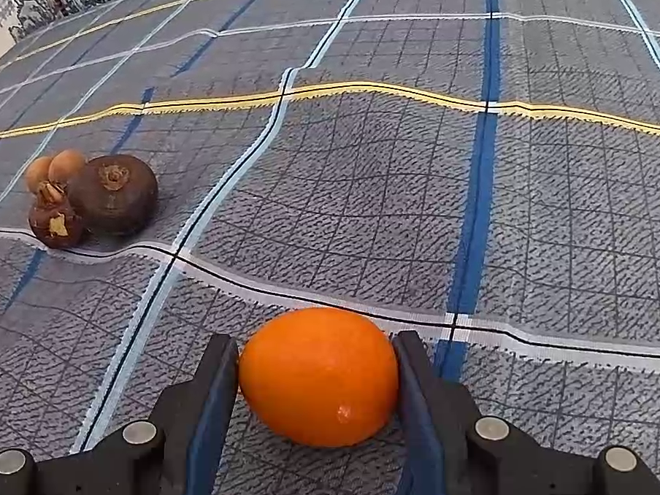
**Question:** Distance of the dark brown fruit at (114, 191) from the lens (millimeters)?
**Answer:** 184 millimeters.

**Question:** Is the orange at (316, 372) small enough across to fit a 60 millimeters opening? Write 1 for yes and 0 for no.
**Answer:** 1

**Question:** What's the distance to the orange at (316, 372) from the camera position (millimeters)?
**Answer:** 99 millimeters.

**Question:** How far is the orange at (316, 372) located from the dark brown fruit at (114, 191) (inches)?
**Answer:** 5 inches.

